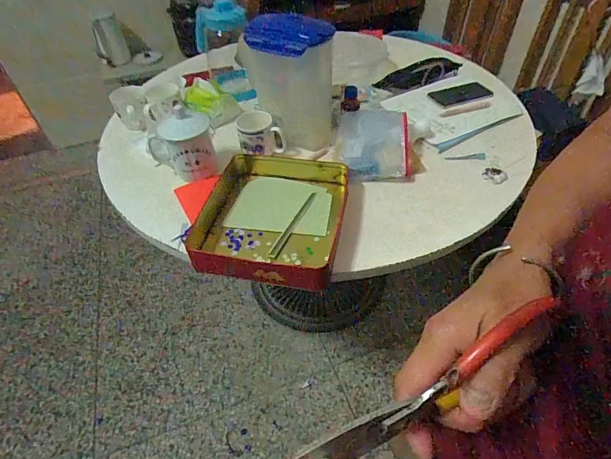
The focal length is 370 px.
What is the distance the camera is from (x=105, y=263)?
1.572 metres

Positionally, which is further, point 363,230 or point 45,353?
point 45,353

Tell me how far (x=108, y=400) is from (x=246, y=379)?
1.428ft

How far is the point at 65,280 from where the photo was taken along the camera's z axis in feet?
4.875

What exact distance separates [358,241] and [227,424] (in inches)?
31.87

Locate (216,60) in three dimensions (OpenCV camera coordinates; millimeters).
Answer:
(-299, -569, 1249)

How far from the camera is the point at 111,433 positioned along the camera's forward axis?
1106mm

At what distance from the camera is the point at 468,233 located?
2.142ft

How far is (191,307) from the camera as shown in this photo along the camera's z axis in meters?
1.409

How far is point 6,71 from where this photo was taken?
6.369 ft

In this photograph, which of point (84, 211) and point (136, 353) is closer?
point (136, 353)

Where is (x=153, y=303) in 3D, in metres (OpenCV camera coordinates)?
(-0.590, 0.285, 1.437)

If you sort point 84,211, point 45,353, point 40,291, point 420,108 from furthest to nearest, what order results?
1. point 84,211
2. point 40,291
3. point 45,353
4. point 420,108

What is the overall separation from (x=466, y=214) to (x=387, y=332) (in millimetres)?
737

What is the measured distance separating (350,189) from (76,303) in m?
1.244

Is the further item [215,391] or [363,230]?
[215,391]

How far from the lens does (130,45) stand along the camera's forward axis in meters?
1.829

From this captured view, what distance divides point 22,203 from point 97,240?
0.411m

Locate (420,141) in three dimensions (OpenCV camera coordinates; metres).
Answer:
(0.256, -0.195, 0.826)

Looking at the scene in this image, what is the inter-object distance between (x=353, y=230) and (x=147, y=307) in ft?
3.483

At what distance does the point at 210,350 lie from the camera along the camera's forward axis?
1291mm

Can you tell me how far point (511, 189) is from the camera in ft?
2.344

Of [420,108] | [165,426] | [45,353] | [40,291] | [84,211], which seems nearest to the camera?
[420,108]
